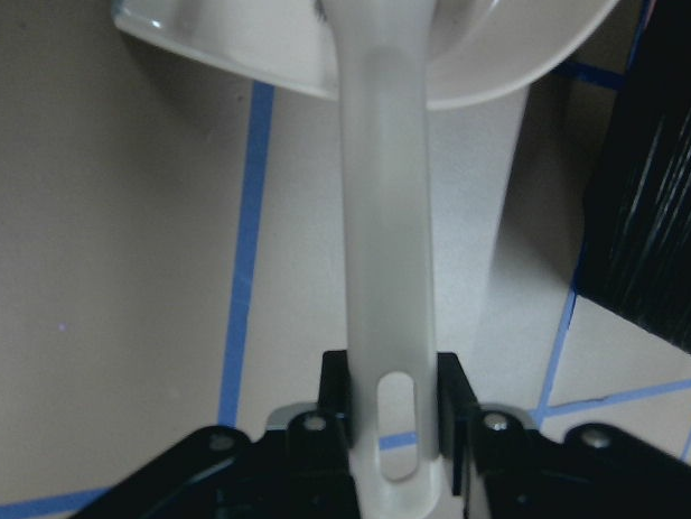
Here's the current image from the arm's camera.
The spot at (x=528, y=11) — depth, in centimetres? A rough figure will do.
23 cm.
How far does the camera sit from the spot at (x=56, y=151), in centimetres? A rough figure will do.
20 cm.
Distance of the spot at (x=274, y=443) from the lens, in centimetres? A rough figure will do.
11 cm.
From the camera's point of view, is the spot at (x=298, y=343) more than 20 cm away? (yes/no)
Yes.
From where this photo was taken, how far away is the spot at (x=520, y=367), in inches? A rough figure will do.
14 in.
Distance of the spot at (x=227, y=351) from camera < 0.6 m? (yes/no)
Yes.
